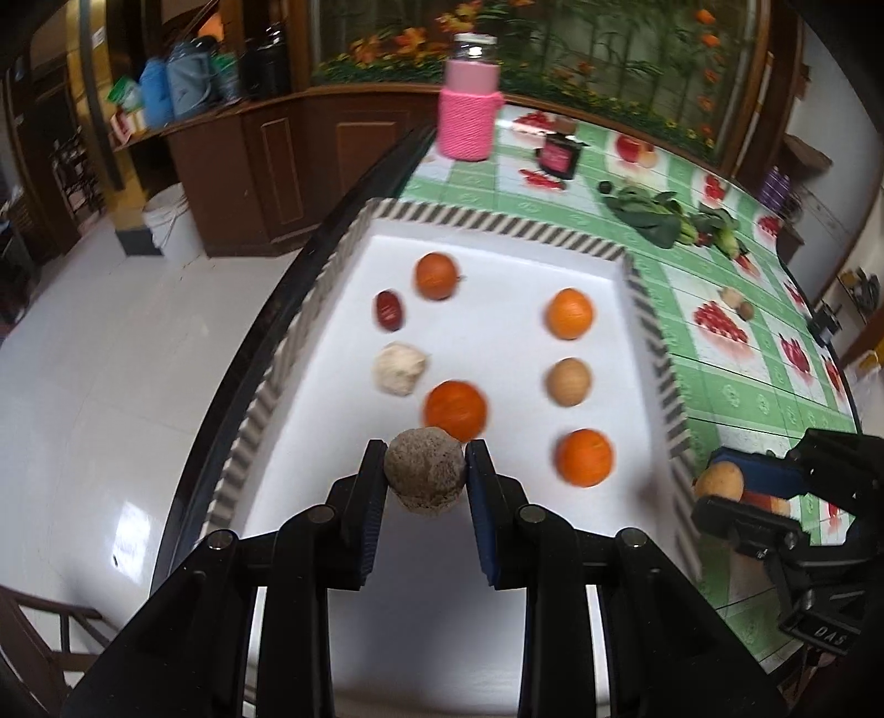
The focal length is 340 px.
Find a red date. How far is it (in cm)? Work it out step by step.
Position in the image: (388, 307)
Endpoints: (386, 290), (392, 331)
Size in the image = √((392 - 386)² + (331 - 290)²) = 41 px
Actual size ≈ 2.7 cm
Depth = focal length × actual size / size in the image = 340 × 2.7 / 41 = 22.4 cm
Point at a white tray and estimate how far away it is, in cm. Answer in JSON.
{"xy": [425, 639], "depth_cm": 11.5}
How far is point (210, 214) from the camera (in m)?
1.216
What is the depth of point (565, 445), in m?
0.158
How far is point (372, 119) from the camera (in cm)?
102.6
